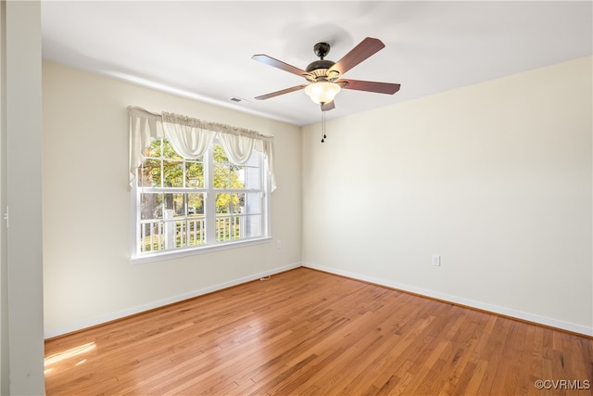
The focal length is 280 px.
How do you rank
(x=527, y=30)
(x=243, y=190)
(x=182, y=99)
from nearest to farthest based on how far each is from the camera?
(x=527, y=30), (x=182, y=99), (x=243, y=190)

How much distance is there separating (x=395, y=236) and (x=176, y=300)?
2922 millimetres

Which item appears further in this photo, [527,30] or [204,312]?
[204,312]

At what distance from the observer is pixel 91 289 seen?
2.74 meters

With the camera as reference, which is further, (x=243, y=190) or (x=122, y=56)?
(x=243, y=190)

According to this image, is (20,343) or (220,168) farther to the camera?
(220,168)

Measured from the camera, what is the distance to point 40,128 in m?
0.85

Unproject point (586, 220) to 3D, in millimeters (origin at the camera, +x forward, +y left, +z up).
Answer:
(2545, -2673, -205)

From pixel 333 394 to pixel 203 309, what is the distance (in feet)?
6.09

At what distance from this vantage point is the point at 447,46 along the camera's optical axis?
2.32m

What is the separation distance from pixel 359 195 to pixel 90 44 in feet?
11.4

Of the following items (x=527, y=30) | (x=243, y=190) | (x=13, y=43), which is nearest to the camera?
(x=13, y=43)

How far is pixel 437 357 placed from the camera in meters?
2.20

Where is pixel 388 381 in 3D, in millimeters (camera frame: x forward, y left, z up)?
(1929, -643, -1280)

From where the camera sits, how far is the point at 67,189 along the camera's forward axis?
2.60 metres

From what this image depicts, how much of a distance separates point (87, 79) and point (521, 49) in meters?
4.00

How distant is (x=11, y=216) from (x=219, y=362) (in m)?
1.81

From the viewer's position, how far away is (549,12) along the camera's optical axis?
1.89 meters

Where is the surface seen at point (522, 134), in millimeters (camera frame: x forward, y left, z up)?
(2865, -2338, 662)

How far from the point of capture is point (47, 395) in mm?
1796

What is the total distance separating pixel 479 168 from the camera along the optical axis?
3.13 metres

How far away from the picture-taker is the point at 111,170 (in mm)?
2873

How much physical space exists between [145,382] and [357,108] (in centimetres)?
375
